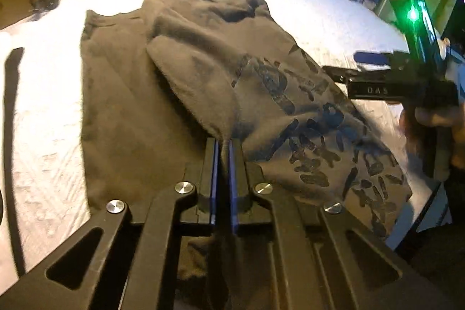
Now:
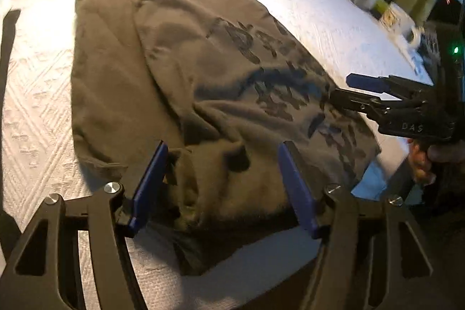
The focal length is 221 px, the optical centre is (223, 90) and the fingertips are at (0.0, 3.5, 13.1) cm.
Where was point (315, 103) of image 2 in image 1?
[349, 151]
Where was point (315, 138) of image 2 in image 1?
[348, 199]
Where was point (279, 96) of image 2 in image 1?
[313, 151]
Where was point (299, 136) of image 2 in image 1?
[333, 201]
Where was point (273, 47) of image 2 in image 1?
[307, 88]
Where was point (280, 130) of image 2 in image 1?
[315, 198]
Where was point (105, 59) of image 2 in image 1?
[117, 116]
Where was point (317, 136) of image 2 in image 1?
[350, 195]
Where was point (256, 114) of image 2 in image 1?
[291, 184]
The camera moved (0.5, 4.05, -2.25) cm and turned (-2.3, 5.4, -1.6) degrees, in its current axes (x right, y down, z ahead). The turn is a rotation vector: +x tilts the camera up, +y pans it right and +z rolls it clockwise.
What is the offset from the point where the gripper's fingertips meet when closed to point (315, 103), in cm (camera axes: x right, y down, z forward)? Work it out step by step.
Same point in image 1: (349, 151)
Lens distortion: too large to triangulate
Depth: about 19.9 cm
Right of the camera: about 8.8 cm
Down from the camera: about 1.2 cm
Offset = (right, down, depth) - fingertips = (8.8, 1.2, 19.9) - (0.0, 3.5, 13.1) = (8.8, -2.3, 6.8) cm
Between the fingers? no
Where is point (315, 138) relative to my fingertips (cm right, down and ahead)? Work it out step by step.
Same point in image 1: (348, 199)
Lens distortion: too large to triangulate
Depth: about 17.2 cm
Right of the camera: about 7.8 cm
Down from the camera: about 4.0 cm
Offset = (right, down, depth) - fingertips = (7.8, 4.0, 17.2) - (0.0, 3.5, 13.1) = (7.8, 0.5, 4.1) cm
Between the fingers? no
